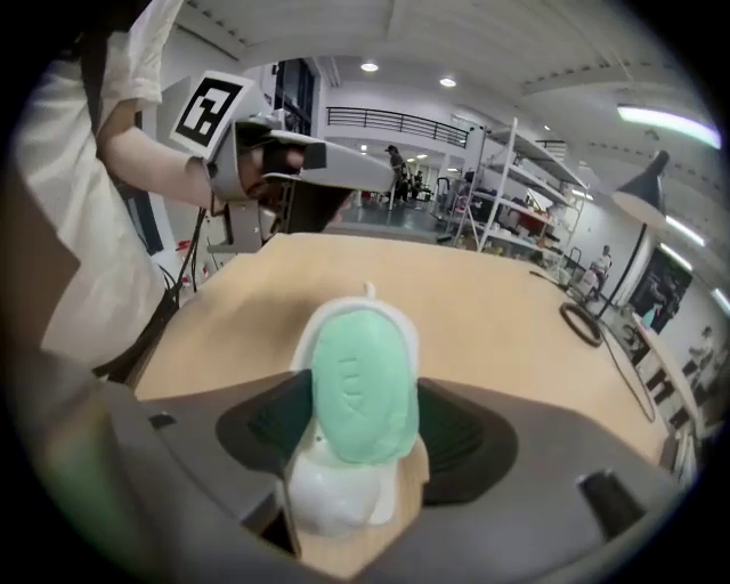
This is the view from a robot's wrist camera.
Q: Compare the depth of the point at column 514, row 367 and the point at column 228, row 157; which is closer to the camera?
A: The point at column 228, row 157.
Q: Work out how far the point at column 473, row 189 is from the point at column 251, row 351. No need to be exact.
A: 2953mm.
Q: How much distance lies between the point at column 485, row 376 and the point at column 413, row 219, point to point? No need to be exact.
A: 3517mm.
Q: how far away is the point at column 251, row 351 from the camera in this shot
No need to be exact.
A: 178mm.
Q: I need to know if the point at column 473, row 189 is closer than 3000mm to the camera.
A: Yes.
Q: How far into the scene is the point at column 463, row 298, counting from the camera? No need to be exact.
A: 303mm.
